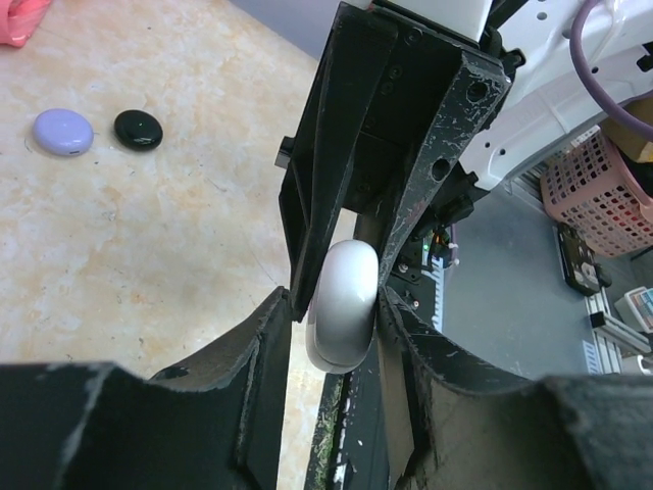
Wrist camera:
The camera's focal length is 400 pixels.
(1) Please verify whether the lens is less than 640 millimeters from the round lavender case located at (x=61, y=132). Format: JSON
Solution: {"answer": true}
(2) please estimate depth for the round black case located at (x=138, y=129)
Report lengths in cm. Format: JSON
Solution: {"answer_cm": 42.3}
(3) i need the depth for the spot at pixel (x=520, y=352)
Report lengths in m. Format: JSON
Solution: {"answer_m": 0.617}
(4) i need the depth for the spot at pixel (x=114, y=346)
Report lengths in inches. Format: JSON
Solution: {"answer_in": 13.3}
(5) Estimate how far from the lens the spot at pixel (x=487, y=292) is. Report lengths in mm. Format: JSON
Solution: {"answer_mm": 644}
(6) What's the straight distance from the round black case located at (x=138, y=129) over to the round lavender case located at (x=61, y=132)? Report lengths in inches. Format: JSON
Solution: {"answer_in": 2.8}
